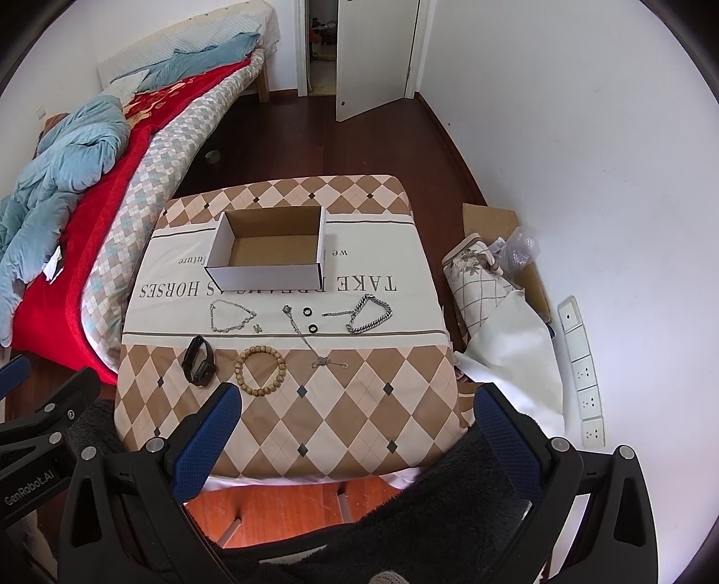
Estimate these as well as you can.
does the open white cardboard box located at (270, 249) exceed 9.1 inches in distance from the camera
Yep
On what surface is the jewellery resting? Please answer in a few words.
A table covered with a patterned tablecloth.
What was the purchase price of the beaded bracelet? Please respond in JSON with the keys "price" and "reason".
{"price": null, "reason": "The price cannot be determined from the photo."}
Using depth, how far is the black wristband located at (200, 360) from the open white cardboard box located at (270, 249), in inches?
9.0
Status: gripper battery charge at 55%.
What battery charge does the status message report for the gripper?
The reported gripper battery charge is 55%.
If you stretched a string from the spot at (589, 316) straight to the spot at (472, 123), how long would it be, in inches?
43.5
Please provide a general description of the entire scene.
The photo shows a bedroom in which a cloth-covered table holds an open box, a beaded bracelet, a black wristband and several pieces of metallic jewellery. A bed with red and blue bedding stands to the left, and a partly open white door is visible in the background. Black gripper jaws with blue pads appear in the foreground.
